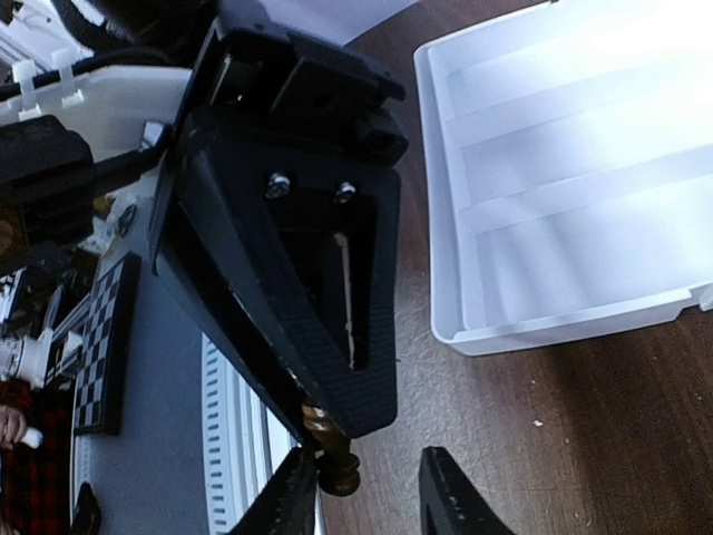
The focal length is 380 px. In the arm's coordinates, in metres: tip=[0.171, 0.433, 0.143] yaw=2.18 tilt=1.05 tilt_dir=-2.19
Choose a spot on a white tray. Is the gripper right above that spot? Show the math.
White tray: at (568, 108)
Spot straight below the gripper: (368, 467)
Gap right in the image ~ 0.112 m
Gap up in the image ~ 0.217 m
Image right, in the arm's axes = (cos(yaw), sin(yaw)) = (cos(2.18), sin(2.18)) = (-0.572, 0.820)
Image up, in the arm's axes = (-sin(yaw), cos(yaw)) = (-0.820, -0.572)
Move = gap right * image right + gap up * image up = 0.112 * (-0.572, 0.820) + 0.217 * (-0.820, -0.572) = (-0.242, -0.032) m
New position = tip + move = (0.171, 0.433) + (-0.242, -0.032) = (-0.071, 0.401) m
Length of the move = sqrt((-0.242)**2 + (-0.032)**2) = 0.244 m
Lined up (within 0.02 m)? 0.244 >= 0.02, so no
